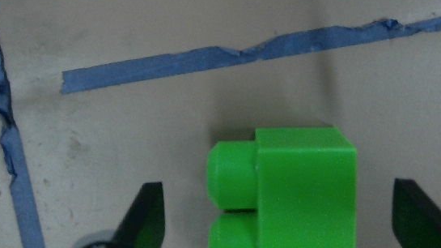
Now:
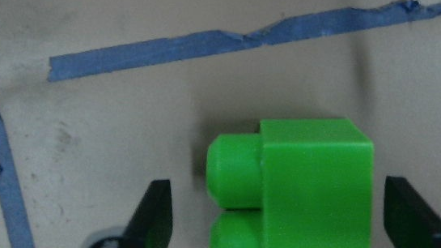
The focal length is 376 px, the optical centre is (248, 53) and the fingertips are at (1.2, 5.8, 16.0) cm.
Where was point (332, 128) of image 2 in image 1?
[320, 135]
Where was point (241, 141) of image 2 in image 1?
[238, 147]
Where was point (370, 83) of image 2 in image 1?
[355, 94]
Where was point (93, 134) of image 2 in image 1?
[101, 142]
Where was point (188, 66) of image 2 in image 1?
[189, 79]
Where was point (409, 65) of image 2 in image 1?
[391, 78]
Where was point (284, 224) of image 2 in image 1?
[278, 224]
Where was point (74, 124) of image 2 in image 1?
[84, 133]
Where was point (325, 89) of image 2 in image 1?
[315, 100]
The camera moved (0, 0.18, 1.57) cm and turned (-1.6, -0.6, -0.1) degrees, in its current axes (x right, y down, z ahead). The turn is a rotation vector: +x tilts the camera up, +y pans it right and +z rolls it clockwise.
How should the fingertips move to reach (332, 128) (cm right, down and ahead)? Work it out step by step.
Match in image 1: (320, 135)
Lens distortion: small
Corrected for the turn = (320, 135) rotated by (1.6, 0.6, 0.1) degrees = (324, 124)
Parallax in x = 324 - 332 = -8 px, too small to triangulate
Estimated depth ~ 14.6 cm
Right of the camera = (x - centre x) * depth / focal length = (332 - 248) * 14.6 / 376 = 3.3 cm
Down from the camera = (y - centre y) * depth / focal length = (128 - 53) * 14.6 / 376 = 2.9 cm
Offset = (right, down, depth) - fingertips = (3.3, 2.9, 14.6) - (1.2, 5.8, 16.0) = (2.1, -2.9, -1.4) cm
Would closing now pinch that exact spot? no
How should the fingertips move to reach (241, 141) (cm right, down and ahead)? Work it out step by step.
Match in image 1: (238, 147)
Lens distortion: small
Corrected for the turn = (238, 147) rotated by (1.6, 0.6, 0.1) degrees = (242, 136)
Parallax in y = 136 - 141 = -5 px, too small to triangulate
Estimated depth ~ 14.0 cm
Right of the camera = (x - centre x) * depth / focal length = (241 - 248) * 14.0 / 376 = -0.3 cm
Down from the camera = (y - centre y) * depth / focal length = (141 - 53) * 14.0 / 376 = 3.3 cm
Offset = (right, down, depth) - fingertips = (-0.3, 3.3, 14.0) - (1.2, 5.8, 16.0) = (-1.5, -2.5, -2.0) cm
Would closing now pinch that exact spot? no
